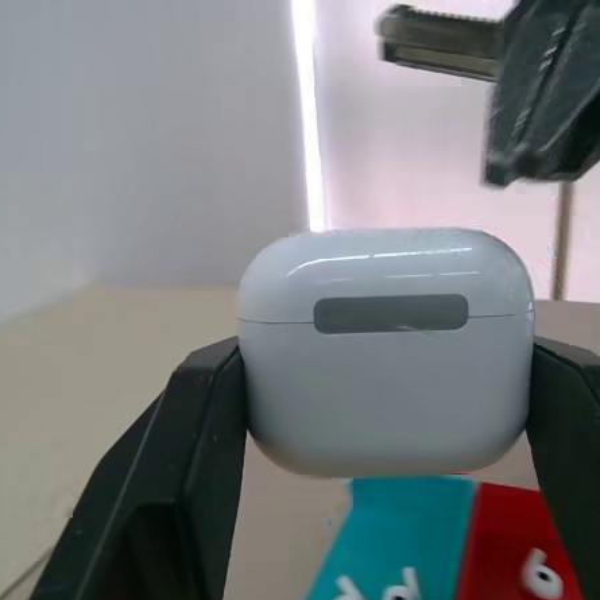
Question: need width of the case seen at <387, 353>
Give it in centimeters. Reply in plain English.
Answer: The width across the case seen at <387, 353> works out to 4.8 cm.

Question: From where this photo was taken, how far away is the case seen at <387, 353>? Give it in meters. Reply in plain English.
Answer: The camera sees the case seen at <387, 353> at a depth of 0.087 m.

